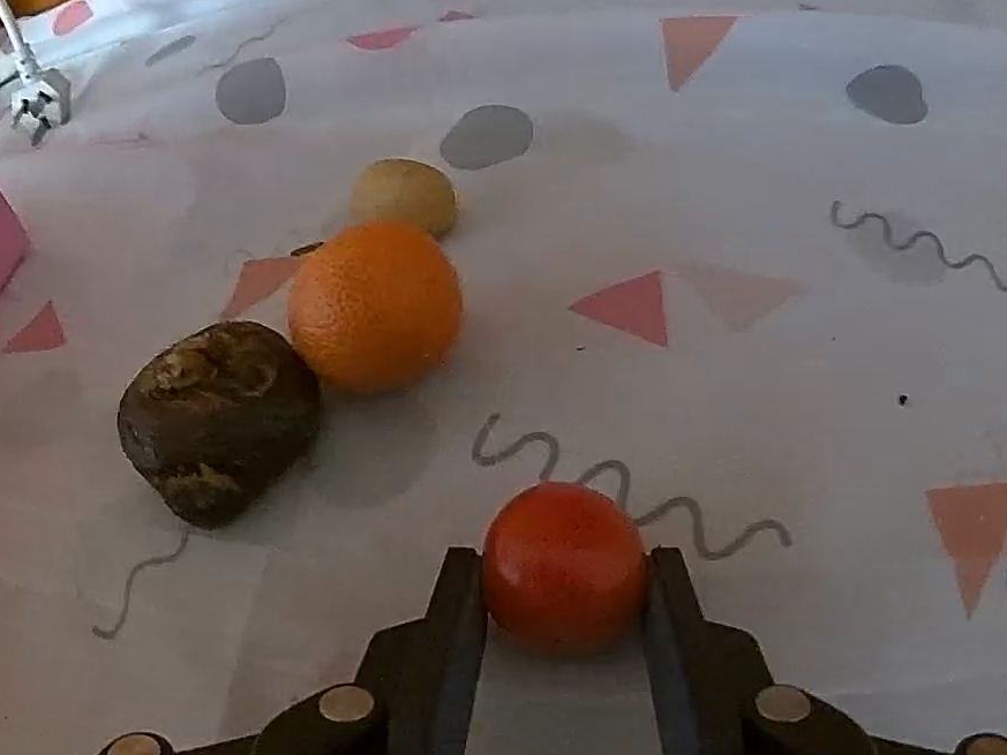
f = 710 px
Measured from the camera, is the red tomato-like fruit at x=561, y=560 closer or farther than the small pale fruit at x=406, y=190?
A: closer B: farther

A

Horizontal direction for moving the small pale fruit at x=406, y=190 to the dark wrinkled fruit at x=220, y=409? (left/right)
A: right B: left

B

To reach the small pale fruit at x=406, y=190 in this image, which way should the red tomato-like fruit at x=561, y=560 go vertically?
A: up B: down

A

For reaching the small pale fruit at x=406, y=190, does the dark wrinkled fruit at x=220, y=409 go up or down in the picture?
A: up B: down

A

